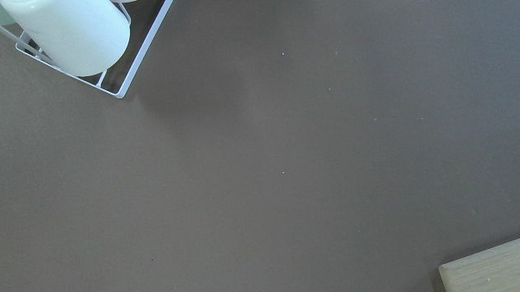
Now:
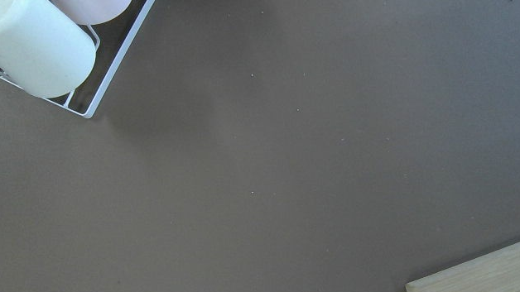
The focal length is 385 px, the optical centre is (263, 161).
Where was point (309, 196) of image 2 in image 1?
[340, 176]
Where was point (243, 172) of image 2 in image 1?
[274, 152]
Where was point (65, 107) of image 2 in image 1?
[98, 86]
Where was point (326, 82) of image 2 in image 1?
[359, 60]
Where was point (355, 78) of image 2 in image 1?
[389, 56]
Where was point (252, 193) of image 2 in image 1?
[283, 173]
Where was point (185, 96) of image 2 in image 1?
[215, 75]
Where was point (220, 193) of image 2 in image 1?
[251, 173]
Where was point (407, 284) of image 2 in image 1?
[441, 266]
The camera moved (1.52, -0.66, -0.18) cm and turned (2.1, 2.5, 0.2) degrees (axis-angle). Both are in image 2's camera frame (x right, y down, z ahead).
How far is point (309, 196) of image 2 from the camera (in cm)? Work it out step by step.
Same point in image 1: (340, 176)
Lens distortion: small
Without the rotation = (340, 176) rotated by (-2.1, -2.5, -0.2) degrees = (323, 190)
Shift in x = 323 − 309 = 14 px
Pixels from centre = 323 − 263 = 60 px
Depth = (focal length × move right − pixels from centre × move ahead) / shift = (385 × 1.52 − 60 × (-0.18)) / 14 = (585.2 − (-10.8)) / 14 = 596 / 14 = 42.6 cm
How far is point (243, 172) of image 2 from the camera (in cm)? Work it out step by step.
Same point in image 1: (274, 152)
Lens distortion: small
Without the rotation = (274, 152) rotated by (-2.1, -2.5, -0.2) degrees = (257, 166)
Shift in x = 257 − 243 = 14 px
Pixels from centre = 257 − 263 = -6 px
Depth = (focal length × move right − pixels from centre × move ahead) / shift = (385 × 1.52 − (-6) × (-0.18)) / 14 = (585.2 − 1.08) / 14 = 584.12 / 14 = 41.7 cm
